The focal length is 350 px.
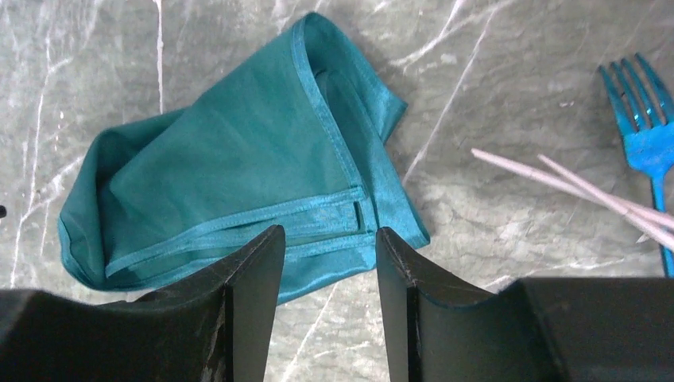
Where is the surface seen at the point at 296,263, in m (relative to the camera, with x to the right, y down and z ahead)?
(-0.033, 0.052, 0.242)

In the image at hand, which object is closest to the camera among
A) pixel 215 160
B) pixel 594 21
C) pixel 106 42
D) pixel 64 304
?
pixel 64 304

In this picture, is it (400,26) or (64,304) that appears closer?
(64,304)

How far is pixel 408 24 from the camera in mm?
197

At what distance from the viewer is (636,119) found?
0.555 ft

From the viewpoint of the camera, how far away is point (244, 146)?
0.224 m

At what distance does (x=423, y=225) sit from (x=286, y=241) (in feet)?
0.304

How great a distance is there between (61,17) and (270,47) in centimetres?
20.4

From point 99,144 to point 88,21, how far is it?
0.309ft

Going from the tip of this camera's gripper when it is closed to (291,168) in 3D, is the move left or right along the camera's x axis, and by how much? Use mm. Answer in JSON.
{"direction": "left", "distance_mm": 27}

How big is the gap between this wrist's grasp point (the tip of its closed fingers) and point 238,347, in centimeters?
7.1

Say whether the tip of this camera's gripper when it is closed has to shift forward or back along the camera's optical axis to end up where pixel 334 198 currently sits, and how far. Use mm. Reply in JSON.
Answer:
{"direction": "forward", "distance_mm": 67}

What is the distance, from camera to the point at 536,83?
0.608ft

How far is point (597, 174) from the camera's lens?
7.32 inches

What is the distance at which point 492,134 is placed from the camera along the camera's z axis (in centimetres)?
19.7

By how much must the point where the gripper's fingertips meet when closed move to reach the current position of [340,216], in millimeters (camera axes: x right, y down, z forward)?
(4, -1, 75)

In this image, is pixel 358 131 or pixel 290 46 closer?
pixel 290 46

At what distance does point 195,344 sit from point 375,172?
0.158 meters

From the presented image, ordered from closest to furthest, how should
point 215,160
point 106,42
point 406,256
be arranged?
point 406,256, point 215,160, point 106,42

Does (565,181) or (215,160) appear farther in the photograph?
(215,160)

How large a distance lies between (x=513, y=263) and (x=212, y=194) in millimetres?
203

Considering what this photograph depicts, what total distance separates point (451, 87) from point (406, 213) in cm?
7.8

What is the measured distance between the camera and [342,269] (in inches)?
9.17

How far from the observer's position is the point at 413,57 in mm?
200

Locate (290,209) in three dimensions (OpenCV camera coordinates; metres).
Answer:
(-0.035, 0.013, 0.228)

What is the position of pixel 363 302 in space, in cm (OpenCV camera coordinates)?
(1.4, 7.8, 24.0)

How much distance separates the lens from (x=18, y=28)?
277 millimetres
